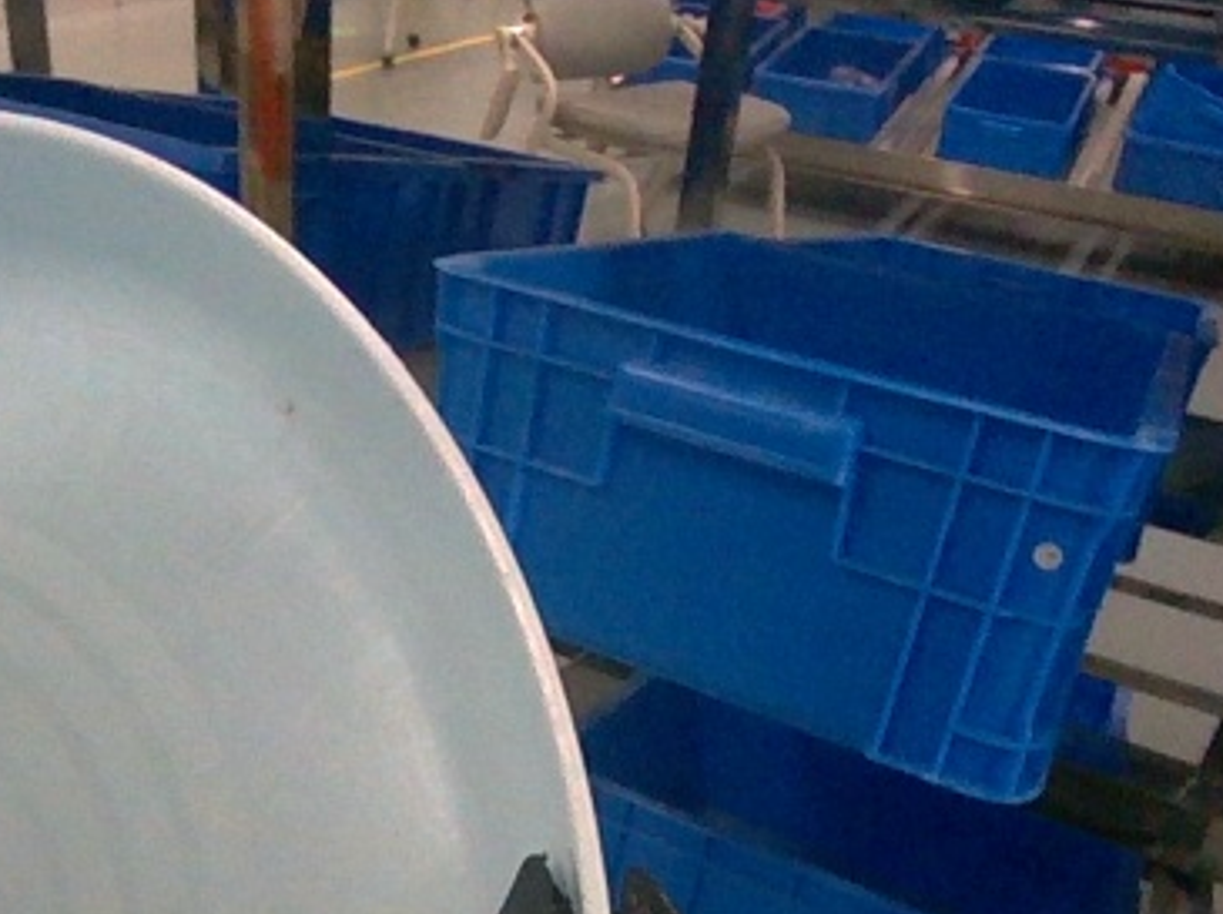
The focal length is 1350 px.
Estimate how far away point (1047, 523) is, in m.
0.527
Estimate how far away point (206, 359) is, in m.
0.125
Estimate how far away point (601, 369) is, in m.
0.600
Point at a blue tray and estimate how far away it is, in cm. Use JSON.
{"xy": [825, 487], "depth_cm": 56.1}
